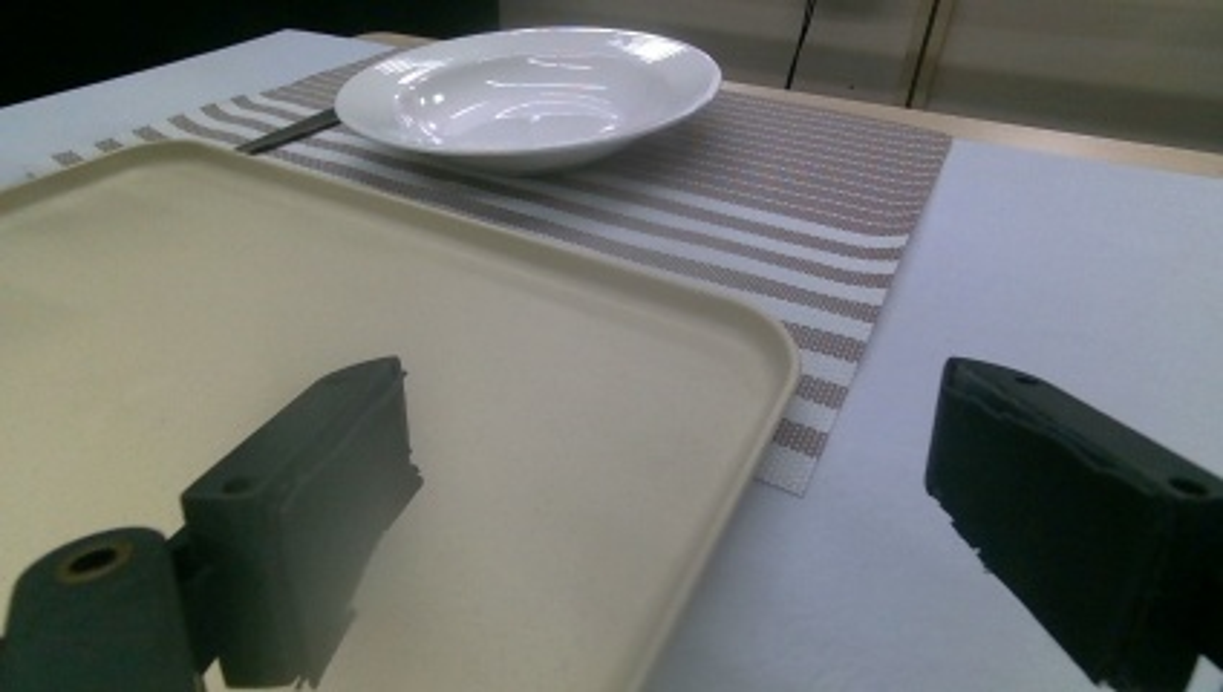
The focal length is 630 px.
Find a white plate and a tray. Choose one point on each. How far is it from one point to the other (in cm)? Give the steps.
White plate: pixel (529, 99), depth ≈ 40.1 cm
Tray: pixel (214, 275), depth ≈ 25.7 cm
Offset in the image plane ≈ 17.0 cm
Depth offset = 40.1 − 25.7 = 14.4 cm
Total distance = √(offset in the image plane² + depth offset²) = √(17.0² + 14.4²) = 22.3 cm
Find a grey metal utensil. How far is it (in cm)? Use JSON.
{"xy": [295, 134], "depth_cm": 38.0}
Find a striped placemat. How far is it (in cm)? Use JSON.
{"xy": [762, 203], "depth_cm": 29.3}
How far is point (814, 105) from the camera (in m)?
0.388
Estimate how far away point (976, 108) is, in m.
1.205
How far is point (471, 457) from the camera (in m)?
0.182
